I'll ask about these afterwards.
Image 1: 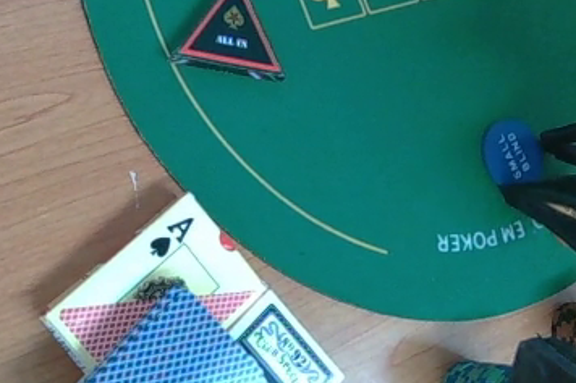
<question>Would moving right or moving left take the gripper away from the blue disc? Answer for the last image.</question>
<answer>left</answer>
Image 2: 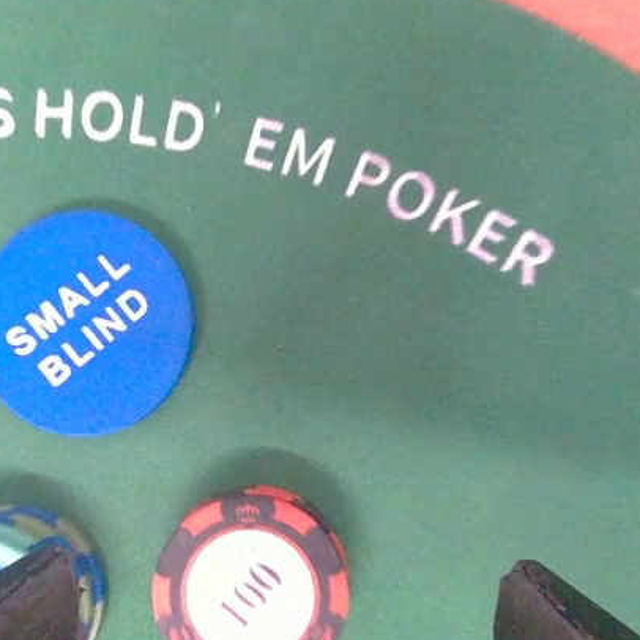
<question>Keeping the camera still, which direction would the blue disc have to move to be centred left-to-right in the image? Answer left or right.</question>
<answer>right</answer>
